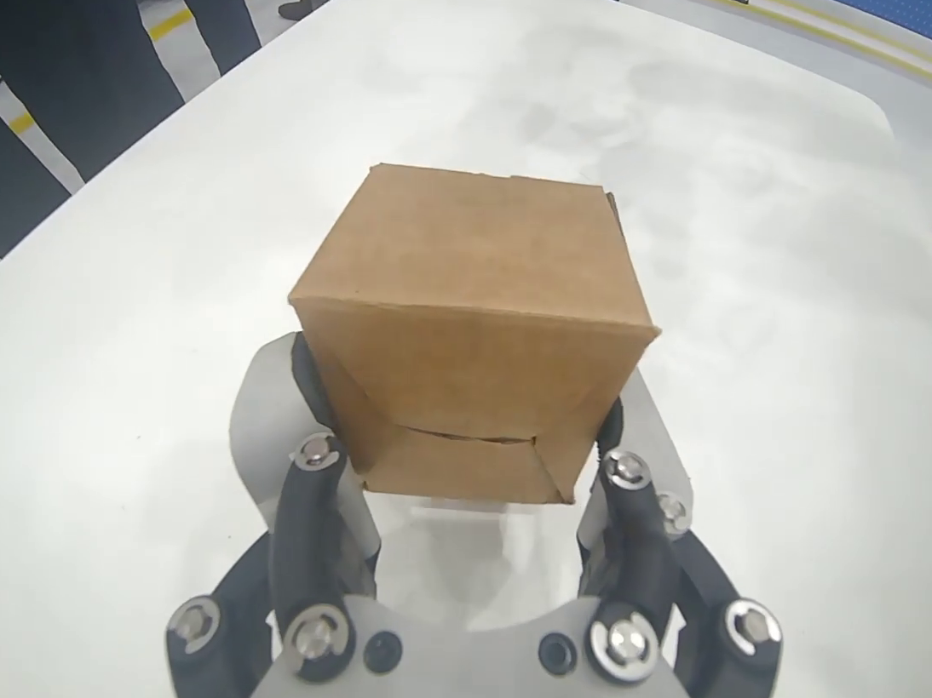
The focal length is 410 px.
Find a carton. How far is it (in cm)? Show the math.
Location: (472, 333)
Endpoints: (299, 320), (643, 354)
Size in the image = √((643 - 299)² + (354 - 320)²) = 346 px
Actual size ≈ 7.7 cm
Depth = focal length × actual size / size in the image = 410 × 7.7 / 346 = 9.1 cm
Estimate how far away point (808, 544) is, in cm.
18.4
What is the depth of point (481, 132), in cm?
30.5
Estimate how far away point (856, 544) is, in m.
0.186
